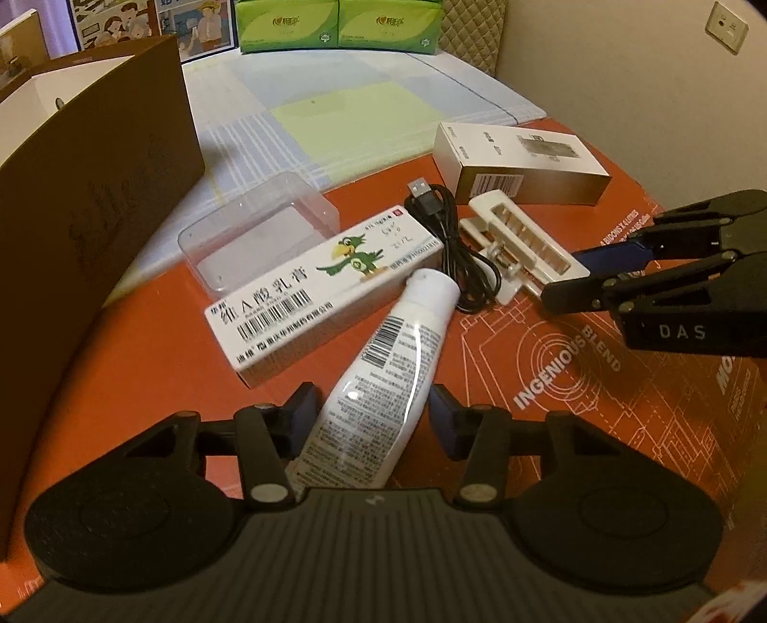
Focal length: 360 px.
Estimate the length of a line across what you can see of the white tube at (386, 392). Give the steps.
True size ≈ 3.8 cm
Opposite edges: (347, 369), (421, 412)
Size in pixels = √((421 - 347)² + (412 - 369)²) = 86 px
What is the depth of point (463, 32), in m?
0.608
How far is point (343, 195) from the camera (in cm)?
24.1
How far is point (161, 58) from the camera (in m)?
0.145
